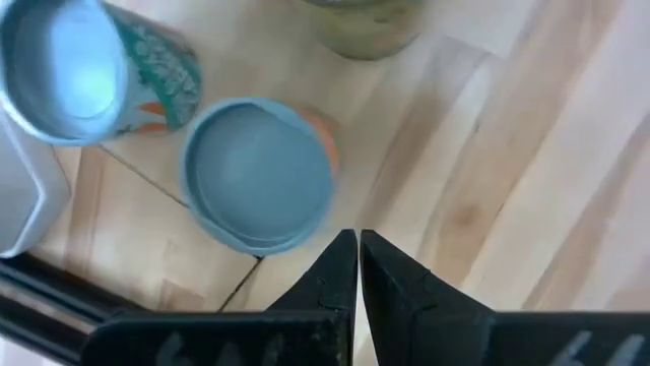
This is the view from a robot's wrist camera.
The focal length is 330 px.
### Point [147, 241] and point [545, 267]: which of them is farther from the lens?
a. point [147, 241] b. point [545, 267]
a. point [147, 241]

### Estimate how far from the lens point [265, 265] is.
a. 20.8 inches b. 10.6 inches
b. 10.6 inches

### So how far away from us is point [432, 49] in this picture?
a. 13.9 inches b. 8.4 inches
b. 8.4 inches

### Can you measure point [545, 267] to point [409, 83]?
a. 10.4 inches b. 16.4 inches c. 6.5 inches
c. 6.5 inches

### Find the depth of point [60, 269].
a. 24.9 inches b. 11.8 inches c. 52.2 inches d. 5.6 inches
b. 11.8 inches

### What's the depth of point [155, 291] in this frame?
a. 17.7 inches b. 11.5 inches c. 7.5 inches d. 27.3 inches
b. 11.5 inches

